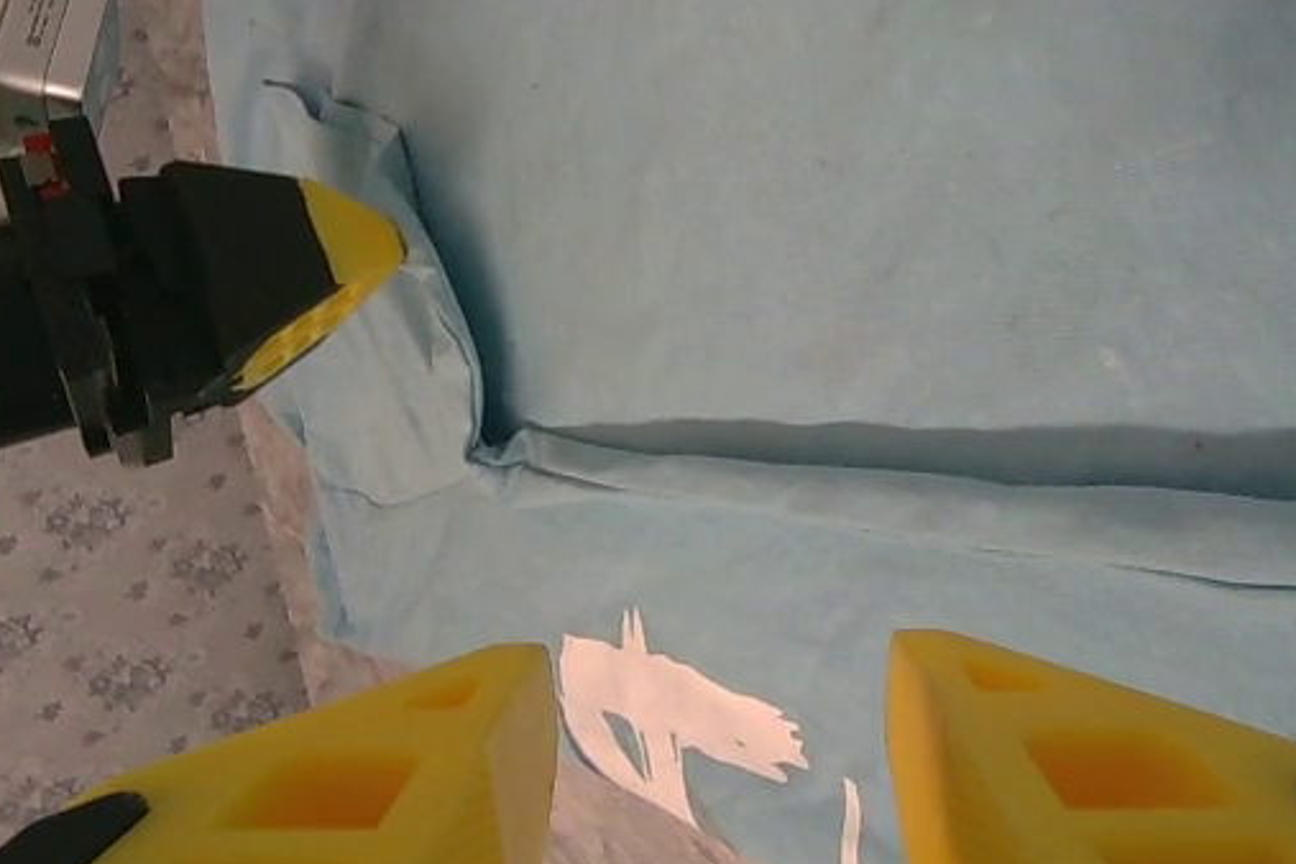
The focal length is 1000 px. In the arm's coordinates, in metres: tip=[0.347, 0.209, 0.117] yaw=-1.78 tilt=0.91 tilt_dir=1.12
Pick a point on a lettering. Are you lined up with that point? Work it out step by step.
Lettering: pixel (668, 717)
Where the gripper would land, going straight down: (1217, 428)
Offset right in the image ≈ -0.149 m
Offset up in the image ≈ -0.137 m
Image right, in the arm's axes = (cos(yaw), sin(yaw)) = (cos(-1.78), sin(-1.78)) = (-0.208, -0.978)
Image up, in the arm's axes = (-sin(yaw), cos(yaw)) = (0.978, -0.208)
Move = offset right * image right + offset up * image up = -0.149 * (-0.208, -0.978) + (-0.137) * (0.978, -0.208) = (-0.103, 0.174) m
Target = tip + move = (0.347, 0.209) + (-0.103, 0.174) = (0.244, 0.383) m
Length of the move = sqrt((-0.103)^2 + 0.174^2) = 0.202 m
Lined up (within 0.02 m)? 0.202 >= 0.02, so no
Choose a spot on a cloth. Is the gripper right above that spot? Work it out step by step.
Cloth: pixel (911, 75)
Where the gripper would land, going straight down: (1217, 428)
Offset right in the image ≈ -0.060 m
Offset up in the image ≈ 0.052 m
Image right, in the arm's axes = (cos(yaw), sin(yaw)) = (cos(-1.78), sin(-1.78)) = (-0.208, -0.978)
Image up, in the arm's axes = (-sin(yaw), cos(yaw)) = (0.978, -0.208)
Move = offset right * image right + offset up * image up = -0.060 * (-0.208, -0.978) + 0.052 * (0.978, -0.208) = (0.063, 0.048) m
Target = tip + move = (0.347, 0.209) + (0.063, 0.048) = (0.410, 0.257) m
Length of the move = sqrt(0.063^2 + 0.048^2) = 0.079 m
Lined up (within 0.02 m)? 0.079 >= 0.02, so no
